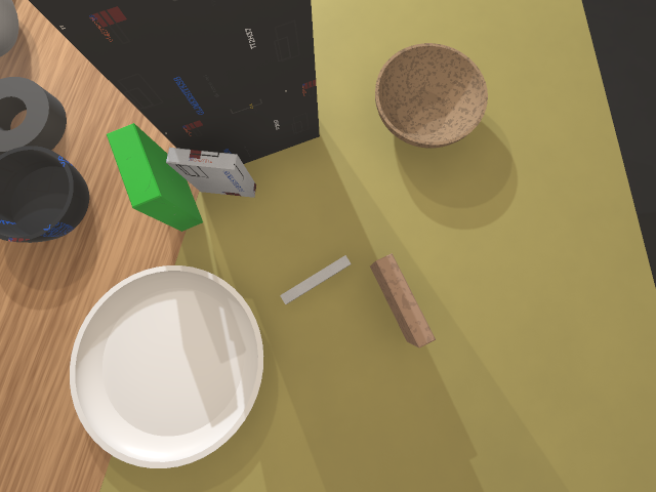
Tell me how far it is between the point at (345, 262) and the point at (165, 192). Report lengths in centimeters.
Around 14.3 centimetres.
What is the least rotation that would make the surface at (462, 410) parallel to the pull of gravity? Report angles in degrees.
Around 90 degrees.
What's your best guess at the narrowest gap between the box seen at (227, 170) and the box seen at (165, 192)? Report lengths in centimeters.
Around 0.7 centimetres.
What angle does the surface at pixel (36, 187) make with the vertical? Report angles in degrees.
Around 90 degrees.
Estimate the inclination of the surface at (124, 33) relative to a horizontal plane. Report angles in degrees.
Around 90 degrees.
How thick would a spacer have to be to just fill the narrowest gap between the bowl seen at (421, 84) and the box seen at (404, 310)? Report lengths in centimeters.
Around 9.3 centimetres.
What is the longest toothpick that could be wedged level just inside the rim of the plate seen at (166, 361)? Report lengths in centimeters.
Around 14.0 centimetres.
